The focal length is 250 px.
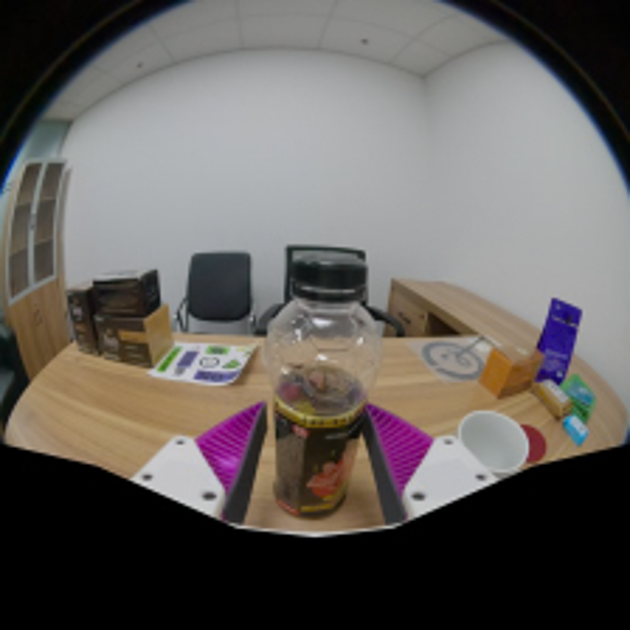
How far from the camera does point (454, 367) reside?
457mm

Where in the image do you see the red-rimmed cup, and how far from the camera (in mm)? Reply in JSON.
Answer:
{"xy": [493, 440], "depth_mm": 187}

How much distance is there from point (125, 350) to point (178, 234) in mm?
1313

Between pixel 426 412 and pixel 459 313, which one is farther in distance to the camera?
pixel 459 313

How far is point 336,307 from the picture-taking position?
0.109 m

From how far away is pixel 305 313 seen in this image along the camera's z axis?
4.42 inches

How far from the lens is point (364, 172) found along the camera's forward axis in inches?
55.92

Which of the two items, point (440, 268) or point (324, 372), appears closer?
point (324, 372)

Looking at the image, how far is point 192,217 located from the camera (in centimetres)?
136.6

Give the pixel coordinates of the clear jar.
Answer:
(319,395)

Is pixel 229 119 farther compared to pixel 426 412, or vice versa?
pixel 229 119

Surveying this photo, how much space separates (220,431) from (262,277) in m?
1.516

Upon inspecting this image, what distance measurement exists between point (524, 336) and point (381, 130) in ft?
5.100

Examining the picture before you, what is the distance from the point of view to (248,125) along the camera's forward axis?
1208mm

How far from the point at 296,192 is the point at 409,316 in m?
1.006

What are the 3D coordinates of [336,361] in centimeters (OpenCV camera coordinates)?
(0.8, 2.1, 10.5)

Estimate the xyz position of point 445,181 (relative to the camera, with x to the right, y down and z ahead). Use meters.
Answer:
(0.897, -0.918, 1.345)

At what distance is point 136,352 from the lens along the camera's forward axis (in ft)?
1.168

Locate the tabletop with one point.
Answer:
(113, 409)

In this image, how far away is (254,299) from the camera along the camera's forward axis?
5.253 feet
